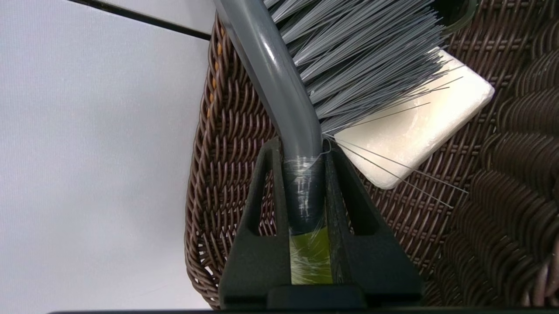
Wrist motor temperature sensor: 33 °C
Input: does the surface at (82, 22) exceed 23 cm in distance from the camera
Output: No.
Input: Does the surface at (236, 93) appear deeper in the image than the surface at (58, 21)?
Output: Yes.
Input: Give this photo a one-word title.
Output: Basket
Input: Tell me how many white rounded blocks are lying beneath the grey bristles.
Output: There is one white rounded block.
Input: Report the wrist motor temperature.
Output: The wrist motor temperature is 33 °C.
Input: Relative to the camera, is the surface at (15, 70) nearer than the surface at (416, 223)?
Output: Yes.
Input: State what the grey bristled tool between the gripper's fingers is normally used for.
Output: It is normally used for sweeping or brushing away dust and dirt.
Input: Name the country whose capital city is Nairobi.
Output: Kenya
Input: Which is more close to camera, the brush at (280, 87) or the surface at (498, 209)?
Output: brush at (280, 87)
